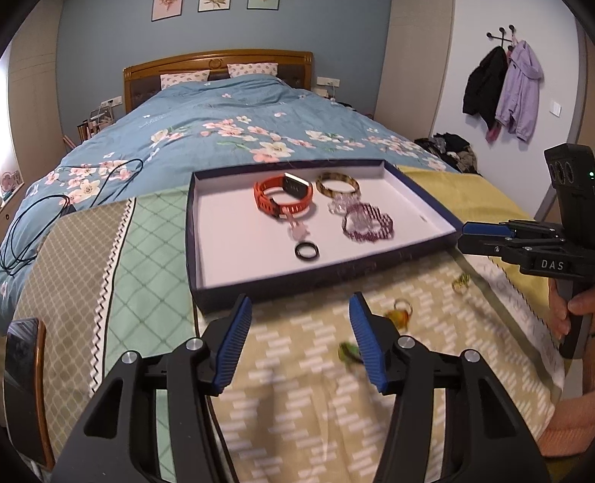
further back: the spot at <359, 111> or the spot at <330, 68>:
The spot at <359, 111>
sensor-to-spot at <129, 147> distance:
0.68 m
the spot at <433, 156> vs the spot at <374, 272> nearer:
The spot at <374, 272>
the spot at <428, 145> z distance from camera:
1.50 m
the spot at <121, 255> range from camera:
0.19 m
